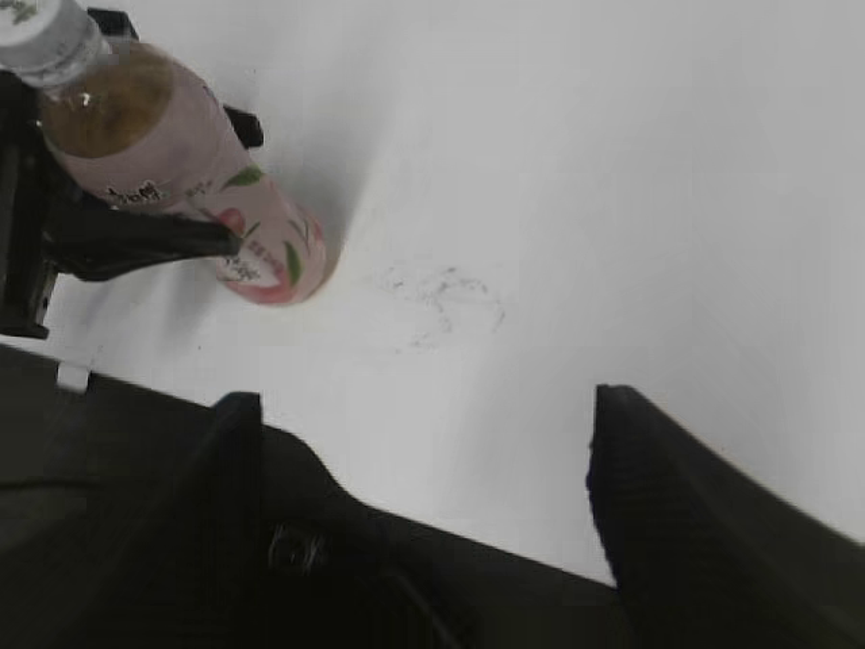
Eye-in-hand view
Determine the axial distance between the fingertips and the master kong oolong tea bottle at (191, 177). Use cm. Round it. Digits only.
17

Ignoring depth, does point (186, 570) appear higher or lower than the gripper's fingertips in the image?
lower

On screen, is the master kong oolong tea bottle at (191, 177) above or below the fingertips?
above

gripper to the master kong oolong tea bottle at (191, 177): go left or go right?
left

